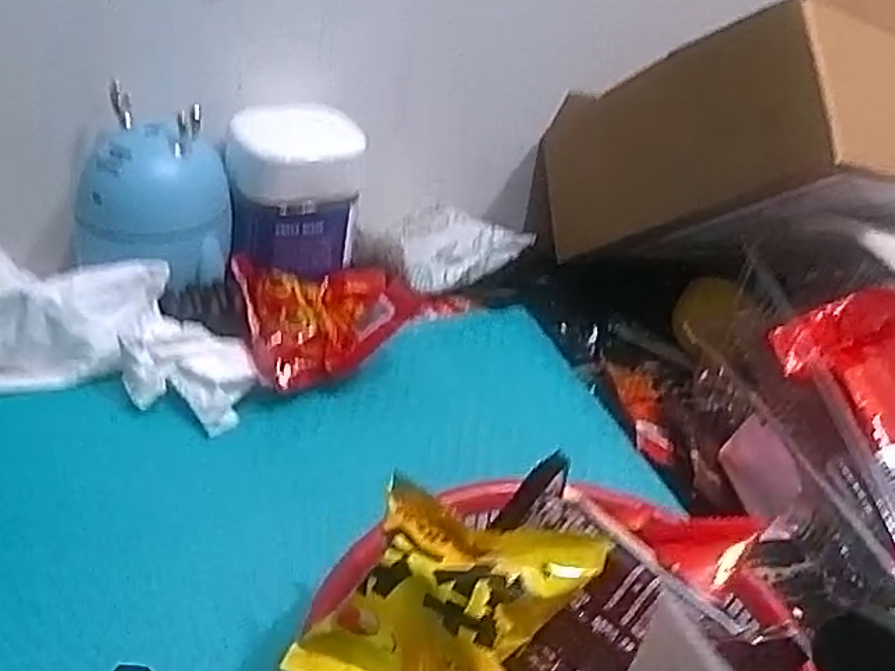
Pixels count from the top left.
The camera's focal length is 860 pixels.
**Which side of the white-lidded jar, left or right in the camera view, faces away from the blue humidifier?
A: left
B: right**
B

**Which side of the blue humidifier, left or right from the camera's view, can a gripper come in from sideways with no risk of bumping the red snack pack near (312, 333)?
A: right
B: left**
B

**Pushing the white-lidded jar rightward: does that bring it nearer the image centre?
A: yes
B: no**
A

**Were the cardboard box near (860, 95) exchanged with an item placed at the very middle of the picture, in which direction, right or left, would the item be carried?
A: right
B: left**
A

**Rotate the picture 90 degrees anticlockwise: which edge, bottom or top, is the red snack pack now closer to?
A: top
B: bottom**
B

